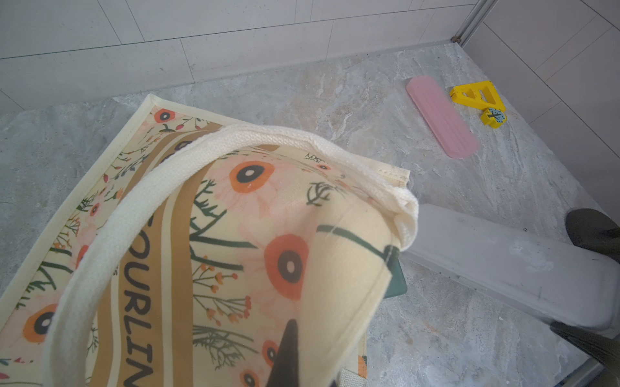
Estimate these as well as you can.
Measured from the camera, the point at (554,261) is 0.237 m away.
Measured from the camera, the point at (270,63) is 0.497 m away.
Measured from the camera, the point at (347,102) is 0.486 m away.
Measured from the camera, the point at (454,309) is 0.347 m away.
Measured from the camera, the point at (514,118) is 0.545 m away.
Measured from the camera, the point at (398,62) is 0.567 m away.
